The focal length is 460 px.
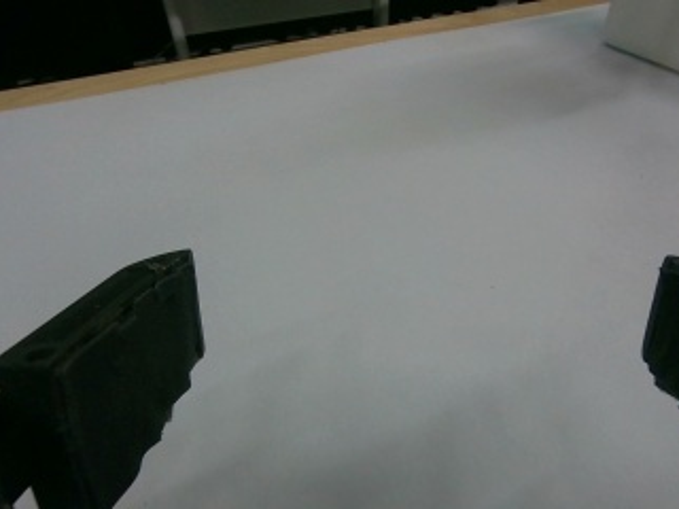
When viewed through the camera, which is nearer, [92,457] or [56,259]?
[92,457]

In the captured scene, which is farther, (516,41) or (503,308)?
(516,41)

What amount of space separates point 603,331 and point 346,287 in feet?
0.360

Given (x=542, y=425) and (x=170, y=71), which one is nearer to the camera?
(x=542, y=425)

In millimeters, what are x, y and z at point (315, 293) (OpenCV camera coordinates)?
(-10, 17, 204)

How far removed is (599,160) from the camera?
0.275 meters

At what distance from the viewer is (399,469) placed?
0.146 meters

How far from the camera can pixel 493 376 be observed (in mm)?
169

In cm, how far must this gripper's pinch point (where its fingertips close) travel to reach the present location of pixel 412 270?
10.0

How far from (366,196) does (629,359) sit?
5.87 inches

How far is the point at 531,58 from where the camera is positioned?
398 mm

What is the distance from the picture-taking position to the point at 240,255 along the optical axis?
22.4 cm

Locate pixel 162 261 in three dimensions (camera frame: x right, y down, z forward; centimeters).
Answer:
(-3.2, 0.1, 8.6)

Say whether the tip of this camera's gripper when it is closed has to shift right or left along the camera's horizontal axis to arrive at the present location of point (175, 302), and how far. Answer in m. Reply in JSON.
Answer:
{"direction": "left", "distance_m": 0.048}

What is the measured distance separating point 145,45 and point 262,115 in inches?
65.20

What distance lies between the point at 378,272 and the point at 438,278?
0.027 meters

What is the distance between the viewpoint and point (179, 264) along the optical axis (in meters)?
0.086

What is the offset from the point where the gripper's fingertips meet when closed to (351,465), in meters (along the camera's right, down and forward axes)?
(-0.016, 0.061, 0.036)

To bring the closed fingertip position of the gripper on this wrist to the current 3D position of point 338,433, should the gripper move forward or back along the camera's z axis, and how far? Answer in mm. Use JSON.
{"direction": "forward", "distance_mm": 45}

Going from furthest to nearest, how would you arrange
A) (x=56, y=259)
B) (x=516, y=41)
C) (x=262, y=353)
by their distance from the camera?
(x=516, y=41) > (x=56, y=259) > (x=262, y=353)

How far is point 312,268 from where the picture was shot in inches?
8.47

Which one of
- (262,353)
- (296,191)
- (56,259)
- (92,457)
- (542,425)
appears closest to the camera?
(92,457)

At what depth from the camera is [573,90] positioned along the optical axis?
0.348 m

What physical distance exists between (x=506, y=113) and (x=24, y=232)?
0.987 feet

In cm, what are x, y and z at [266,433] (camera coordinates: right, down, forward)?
(-2.4, 6.1, 15.8)

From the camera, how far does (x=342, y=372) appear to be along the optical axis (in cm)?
17.4

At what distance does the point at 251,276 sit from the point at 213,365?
47 millimetres
